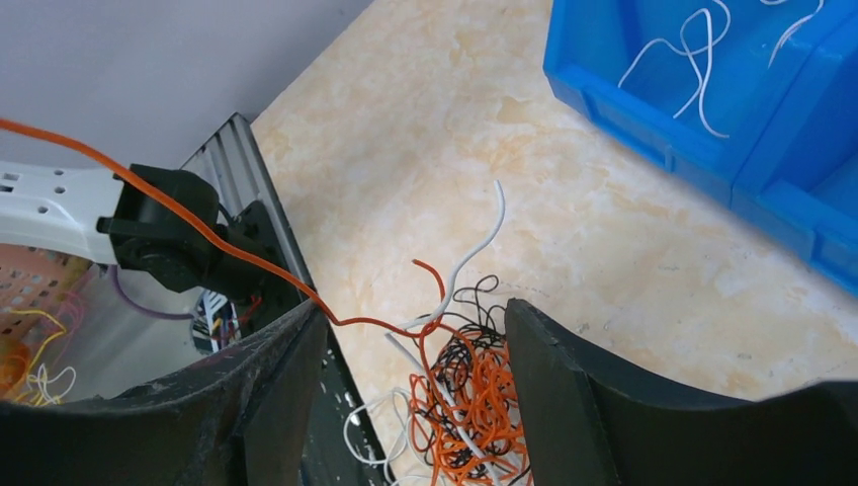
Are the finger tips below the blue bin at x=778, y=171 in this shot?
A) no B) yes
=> B)
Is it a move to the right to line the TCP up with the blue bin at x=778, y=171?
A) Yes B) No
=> A)
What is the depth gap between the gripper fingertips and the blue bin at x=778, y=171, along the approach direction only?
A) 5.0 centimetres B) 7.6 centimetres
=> B)
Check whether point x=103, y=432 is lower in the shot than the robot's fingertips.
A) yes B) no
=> A)
